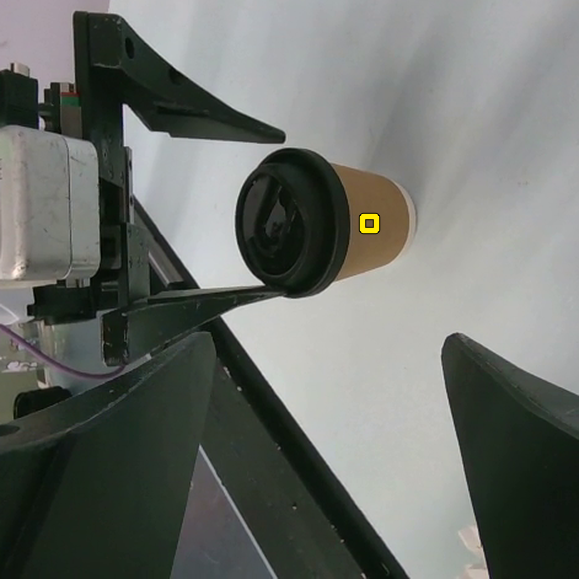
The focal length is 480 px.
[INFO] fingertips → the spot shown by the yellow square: 14.3 centimeters
